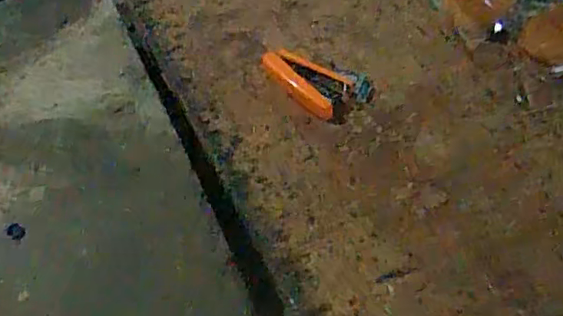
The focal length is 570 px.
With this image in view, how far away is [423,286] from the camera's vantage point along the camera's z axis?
0.43m

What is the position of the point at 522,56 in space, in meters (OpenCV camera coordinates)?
(0.242, -0.102, 0.564)

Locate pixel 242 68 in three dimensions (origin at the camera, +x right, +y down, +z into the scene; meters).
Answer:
(-0.040, -0.092, 0.579)

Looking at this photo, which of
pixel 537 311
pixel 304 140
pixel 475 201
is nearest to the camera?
pixel 537 311

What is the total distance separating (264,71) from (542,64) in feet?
0.90

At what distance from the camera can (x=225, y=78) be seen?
57.5cm

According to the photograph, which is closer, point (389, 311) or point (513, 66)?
point (389, 311)

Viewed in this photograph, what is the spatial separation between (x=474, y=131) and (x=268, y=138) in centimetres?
19.1

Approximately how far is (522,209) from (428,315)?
12.7 cm

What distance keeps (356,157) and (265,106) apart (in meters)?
0.10

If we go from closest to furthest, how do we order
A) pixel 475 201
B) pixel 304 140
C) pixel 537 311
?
pixel 537 311 → pixel 475 201 → pixel 304 140

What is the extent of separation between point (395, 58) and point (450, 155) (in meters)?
0.13

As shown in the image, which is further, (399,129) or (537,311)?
(399,129)

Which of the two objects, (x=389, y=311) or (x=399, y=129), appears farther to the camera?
(x=399, y=129)

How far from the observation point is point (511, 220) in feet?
1.51

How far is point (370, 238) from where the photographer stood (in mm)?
461

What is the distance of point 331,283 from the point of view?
1.435ft

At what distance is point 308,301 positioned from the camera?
428mm

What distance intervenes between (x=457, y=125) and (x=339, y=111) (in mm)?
111

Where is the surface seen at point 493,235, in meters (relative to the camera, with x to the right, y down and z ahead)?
(0.169, 0.062, 0.454)

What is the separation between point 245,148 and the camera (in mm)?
520

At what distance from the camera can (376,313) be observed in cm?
42.0

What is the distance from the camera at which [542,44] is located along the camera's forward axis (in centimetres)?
55.7
